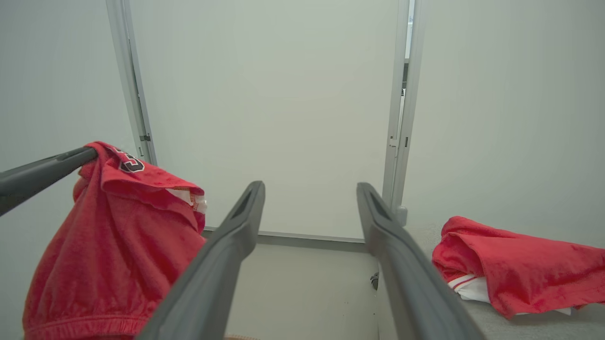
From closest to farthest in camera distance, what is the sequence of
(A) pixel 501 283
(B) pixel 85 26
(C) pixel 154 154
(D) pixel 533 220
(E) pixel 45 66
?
(A) pixel 501 283 < (E) pixel 45 66 < (B) pixel 85 26 < (D) pixel 533 220 < (C) pixel 154 154

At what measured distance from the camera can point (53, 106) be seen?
1.941 feet

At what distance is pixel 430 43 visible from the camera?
718mm

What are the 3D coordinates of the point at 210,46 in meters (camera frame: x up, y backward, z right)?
(0.450, -0.831, -0.331)

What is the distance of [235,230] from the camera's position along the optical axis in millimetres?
83

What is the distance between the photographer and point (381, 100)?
2.604 ft

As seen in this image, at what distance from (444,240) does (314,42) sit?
2.309 ft

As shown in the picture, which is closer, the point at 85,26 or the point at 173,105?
the point at 85,26

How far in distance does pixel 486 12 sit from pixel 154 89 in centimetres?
118.8

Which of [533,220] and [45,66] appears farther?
[533,220]

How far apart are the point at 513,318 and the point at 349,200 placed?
0.638m

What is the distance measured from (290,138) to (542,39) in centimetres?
85.3

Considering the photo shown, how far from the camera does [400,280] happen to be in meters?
0.065

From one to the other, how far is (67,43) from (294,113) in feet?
2.298

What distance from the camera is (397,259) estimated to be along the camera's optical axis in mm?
72

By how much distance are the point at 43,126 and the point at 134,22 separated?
20.77 inches

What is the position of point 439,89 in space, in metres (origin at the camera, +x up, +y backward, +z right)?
(0.265, -0.748, 0.453)

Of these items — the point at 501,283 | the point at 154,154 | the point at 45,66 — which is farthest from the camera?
the point at 154,154

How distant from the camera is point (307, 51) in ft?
2.582

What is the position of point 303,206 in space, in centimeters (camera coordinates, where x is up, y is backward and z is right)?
(-15.1, -95.4, 0.7)

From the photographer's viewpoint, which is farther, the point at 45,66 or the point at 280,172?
the point at 280,172

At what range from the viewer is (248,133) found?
90.6 cm

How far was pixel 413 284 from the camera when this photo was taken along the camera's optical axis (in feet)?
0.205
